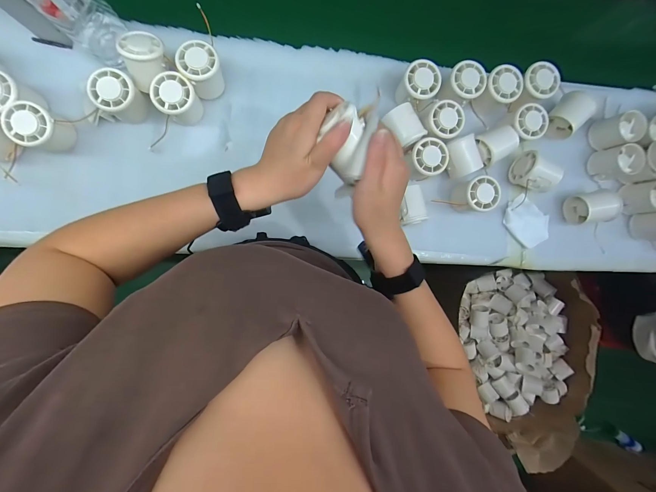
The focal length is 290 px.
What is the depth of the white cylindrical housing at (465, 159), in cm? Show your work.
Opposite edges: (456, 138), (468, 175)
Actual size ≈ 6.3 cm
Apparent size = √((468 − 456)² + (175 − 138)²) = 39 px
Depth = focal length × actual size / apparent size = 290 × 6.3 / 39 = 46.8 cm
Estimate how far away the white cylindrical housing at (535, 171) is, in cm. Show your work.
Opposite edges: (514, 160), (552, 187)
Actual size ≈ 7.7 cm
Apparent size = √((552 − 514)² + (187 − 160)²) = 47 px
Depth = focal length × actual size / apparent size = 290 × 7.7 / 47 = 47.5 cm
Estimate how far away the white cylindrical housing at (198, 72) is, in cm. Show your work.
Opposite edges: (183, 43), (223, 92)
Actual size ≈ 9.2 cm
Apparent size = √((223 − 183)² + (92 − 43)²) = 63 px
Depth = focal length × actual size / apparent size = 290 × 9.2 / 63 = 42.3 cm
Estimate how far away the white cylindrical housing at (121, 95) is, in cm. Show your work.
Opposite edges: (88, 78), (147, 110)
Actual size ≈ 9.6 cm
Apparent size = √((147 − 88)² + (110 − 78)²) = 67 px
Depth = focal length × actual size / apparent size = 290 × 9.6 / 67 = 41.6 cm
